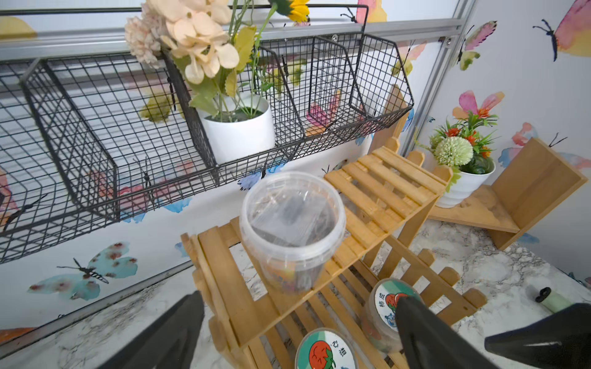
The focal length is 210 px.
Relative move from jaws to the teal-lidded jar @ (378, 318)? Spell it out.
right by twelve centimetres, down by twenty-two centimetres and forward by thirteen centimetres

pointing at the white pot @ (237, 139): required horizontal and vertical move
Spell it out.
left by seven centimetres and up by three centimetres

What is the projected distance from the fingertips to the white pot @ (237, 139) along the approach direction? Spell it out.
seventeen centimetres

